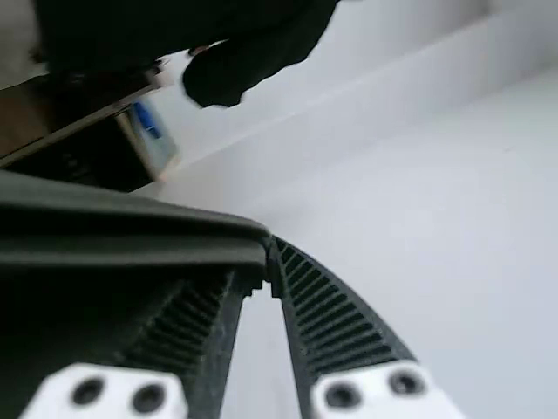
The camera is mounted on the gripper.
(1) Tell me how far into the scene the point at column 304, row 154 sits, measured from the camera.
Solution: Roughly 158.1 centimetres.
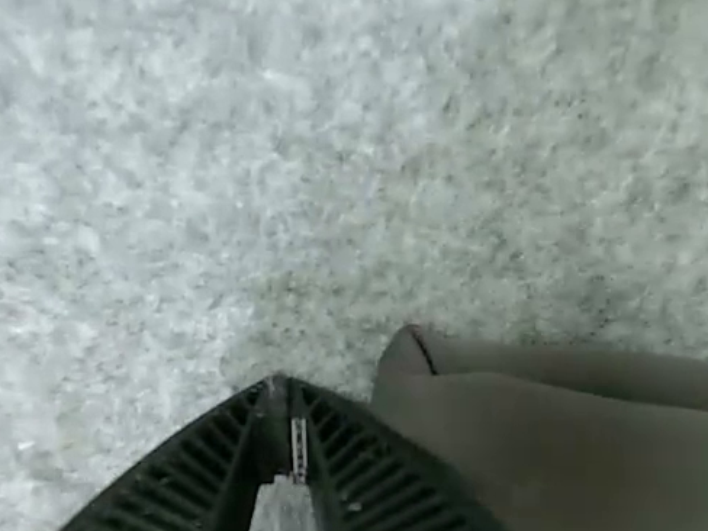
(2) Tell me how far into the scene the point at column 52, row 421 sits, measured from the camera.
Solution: Roughly 11.1 centimetres.
